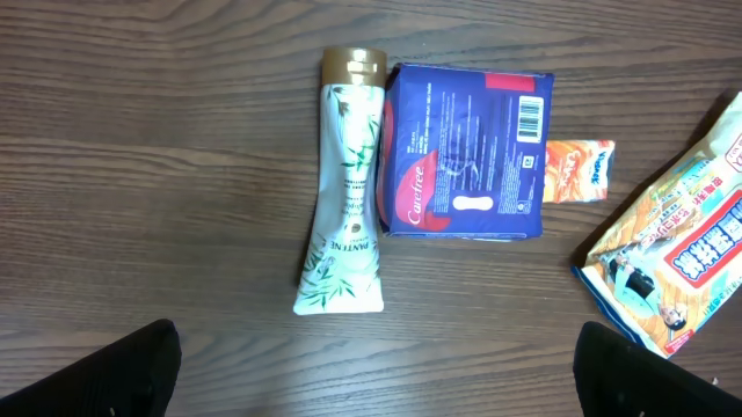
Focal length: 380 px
The true width of the blue pack is five inches.
From where the picture was taken, the white tube is about eleven inches away.
Looking through the camera, the blue pack is about eleven inches away.
